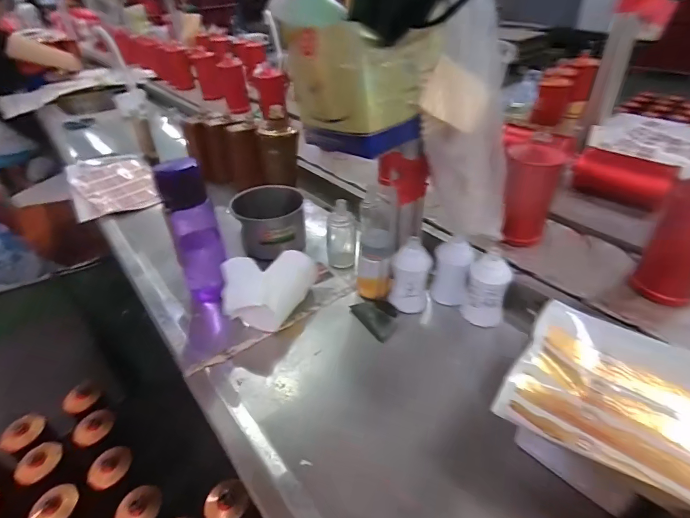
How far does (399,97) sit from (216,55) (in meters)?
1.46

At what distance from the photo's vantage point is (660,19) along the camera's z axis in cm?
83.5

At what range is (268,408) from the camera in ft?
1.58

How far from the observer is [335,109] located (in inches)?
16.86

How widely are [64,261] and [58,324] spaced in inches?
11.35

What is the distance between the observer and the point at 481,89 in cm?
44.4

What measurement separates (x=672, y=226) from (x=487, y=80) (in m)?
0.34

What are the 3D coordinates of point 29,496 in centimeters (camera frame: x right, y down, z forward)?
(-66.2, 49.8, 81.1)

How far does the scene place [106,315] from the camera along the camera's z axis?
1551mm

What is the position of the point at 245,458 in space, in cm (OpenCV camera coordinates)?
(-10.5, 21.1, 40.9)

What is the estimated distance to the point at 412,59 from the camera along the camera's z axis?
1.367 feet

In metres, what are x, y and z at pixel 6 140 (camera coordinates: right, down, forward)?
(-1.581, -0.555, 1.805)

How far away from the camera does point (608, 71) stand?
0.91 m

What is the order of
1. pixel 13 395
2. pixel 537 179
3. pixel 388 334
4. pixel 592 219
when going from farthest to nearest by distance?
pixel 13 395 > pixel 592 219 > pixel 537 179 > pixel 388 334

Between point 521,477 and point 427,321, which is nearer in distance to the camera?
point 521,477

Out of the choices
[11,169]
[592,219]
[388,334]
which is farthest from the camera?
[11,169]

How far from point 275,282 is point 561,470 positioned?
421 millimetres

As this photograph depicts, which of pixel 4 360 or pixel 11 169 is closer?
pixel 4 360

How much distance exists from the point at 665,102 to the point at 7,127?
10.385 feet

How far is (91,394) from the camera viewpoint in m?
0.97

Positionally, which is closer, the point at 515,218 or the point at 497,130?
the point at 497,130

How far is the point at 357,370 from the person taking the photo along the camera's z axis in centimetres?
54.5

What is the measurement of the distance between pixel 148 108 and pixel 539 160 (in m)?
1.53
